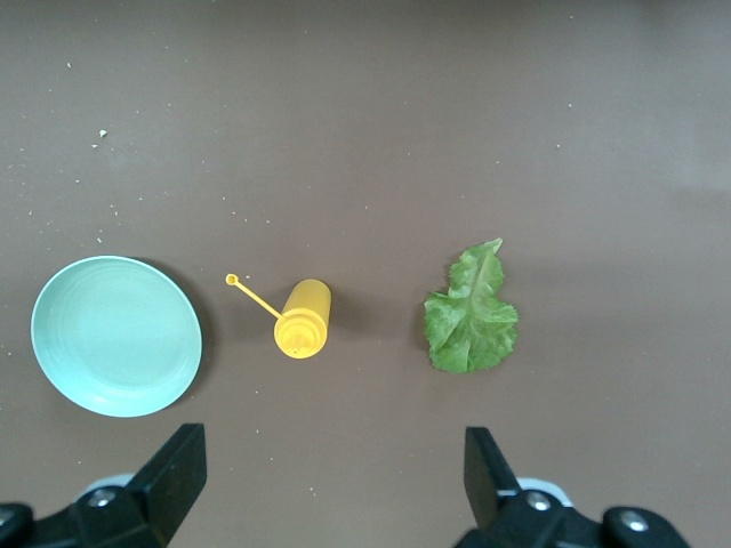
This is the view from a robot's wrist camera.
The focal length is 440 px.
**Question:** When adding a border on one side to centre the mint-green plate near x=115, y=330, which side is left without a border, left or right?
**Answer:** Right.

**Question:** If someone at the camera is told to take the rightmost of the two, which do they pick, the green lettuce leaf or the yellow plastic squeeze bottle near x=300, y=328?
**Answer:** The green lettuce leaf.

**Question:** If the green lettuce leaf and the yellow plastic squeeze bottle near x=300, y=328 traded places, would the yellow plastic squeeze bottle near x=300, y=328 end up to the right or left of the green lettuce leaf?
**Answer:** Right.

